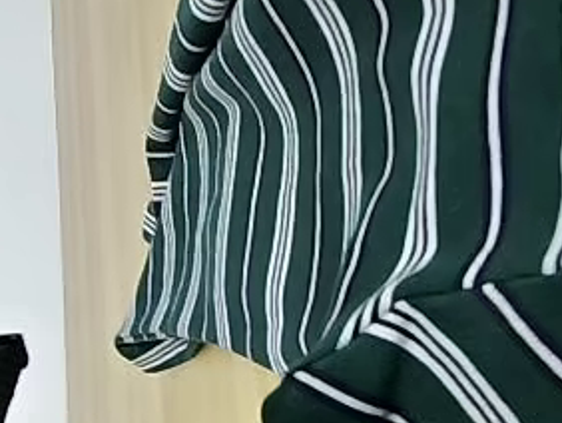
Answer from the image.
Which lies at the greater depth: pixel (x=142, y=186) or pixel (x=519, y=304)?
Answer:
The farther one is pixel (x=142, y=186).
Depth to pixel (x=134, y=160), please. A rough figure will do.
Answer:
Depth: 16 in.
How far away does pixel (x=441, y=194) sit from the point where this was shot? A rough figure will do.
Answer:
Close to 4 in.
